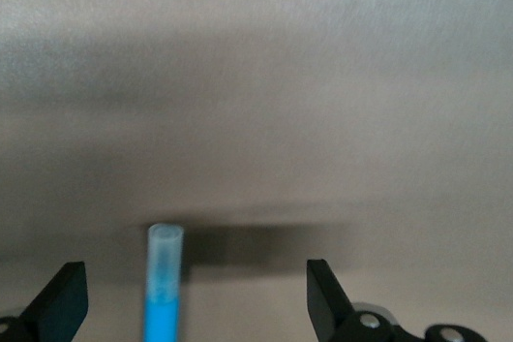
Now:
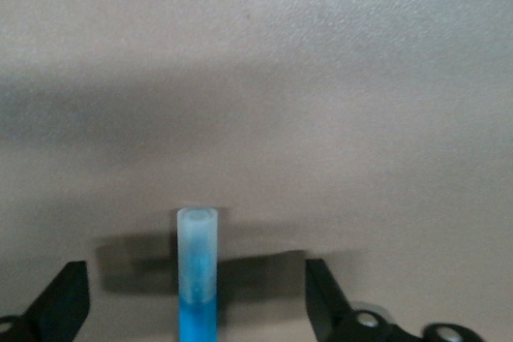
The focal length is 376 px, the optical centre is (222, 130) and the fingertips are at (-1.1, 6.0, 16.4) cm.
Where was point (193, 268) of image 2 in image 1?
[158, 276]
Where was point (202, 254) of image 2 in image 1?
[167, 265]
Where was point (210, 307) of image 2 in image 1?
[171, 307]
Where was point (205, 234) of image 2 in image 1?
[170, 251]
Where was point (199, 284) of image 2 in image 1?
[163, 288]
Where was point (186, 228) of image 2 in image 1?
[154, 243]
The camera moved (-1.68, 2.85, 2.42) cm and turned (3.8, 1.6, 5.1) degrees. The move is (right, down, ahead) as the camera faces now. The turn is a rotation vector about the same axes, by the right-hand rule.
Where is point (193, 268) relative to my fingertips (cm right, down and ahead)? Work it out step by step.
Same point in image 1: (158, 276)
Lens distortion: small
Without the rotation = (158, 276) rotated by (-3.8, -1.6, -5.1) degrees = (160, 312)
Parallax in y = 312 - 268 = 44 px
Pixels from centre = 312 - 130 = 182 px
Depth = (focal length * move down - pixels from centre * move ahead) / parallax = (376 * 2.85 - 182 * 2.42) / 44 = (1071.6 - 440.44) / 44 = 631.16 / 44 = 14.3 cm
Right of the camera = (x - centre x) * depth / focal length = (193 - 222) * 14.3 / 376 = -1.1 cm
Down from the camera = (y - centre y) * depth / focal length = (268 - 130) * 14.3 / 376 = 5.2 cm
Offset = (right, down, depth) - fingertips = (-1.1, 5.2, 14.3) - (-1.1, 6.0, 16.4) = (0.0, -0.8, -2.1) cm
Between the fingers? yes
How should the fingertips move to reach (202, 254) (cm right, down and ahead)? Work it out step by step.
Same point in image 1: (167, 265)
Lens distortion: small
Without the rotation = (167, 265) rotated by (-3.8, -1.6, -5.1) degrees = (168, 300)
Parallax in y = 300 - 254 = 46 px
Pixels from centre = 300 - 130 = 170 px
Depth = (focal length * move down - pixels from centre * move ahead) / parallax = (376 * 2.85 - 170 * 2.42) / 46 = (1071.6 - 411.4) / 46 = 660.2 / 46 = 14.4 cm
Right of the camera = (x - centre x) * depth / focal length = (202 - 222) * 14.4 / 376 = -0.8 cm
Down from the camera = (y - centre y) * depth / focal length = (254 - 130) * 14.4 / 376 = 4.7 cm
Offset = (right, down, depth) - fingertips = (-0.8, 4.7, 14.4) - (-1.1, 6.0, 16.4) = (0.3, -1.3, -2.0) cm
Between the fingers? maybe
